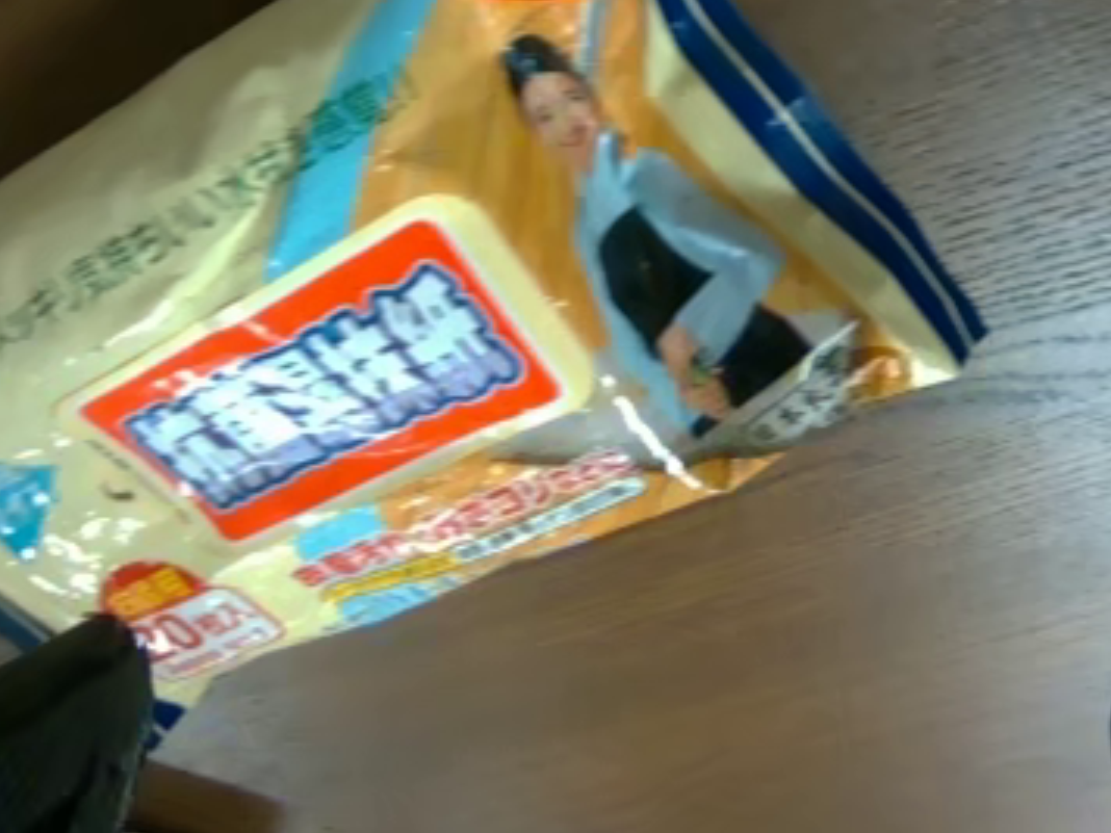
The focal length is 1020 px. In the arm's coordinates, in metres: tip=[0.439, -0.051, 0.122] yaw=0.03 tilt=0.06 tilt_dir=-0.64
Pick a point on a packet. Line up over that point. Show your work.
Packet: pixel (466, 266)
Where the gripper would land: (607, 284)
Error right in the image ≈ -0.023 m
Error up in the image ≈ 0.006 m
Image right, in the arm's axes = (cos(yaw), sin(yaw)) = (cos(0.03), sin(0.03)) = (1.000, 0.030)
Image up, in the arm's axes = (-sin(yaw), cos(yaw)) = (-0.030, 1.000)
Move = error right · image right + error up · image up = -0.023 · (1.000, 0.030) + 0.006 · (-0.030, 1.000) = (-0.023, 0.005) m
Goal = tip + move = (0.439, -0.051) + (-0.023, 0.005) = (0.416, -0.046) m
Distance to move = √((-0.023)² + 0.005²) = 0.024 m
Lined up before the move (within 0.02 m)? 0.024 ≥ 0.02, so no
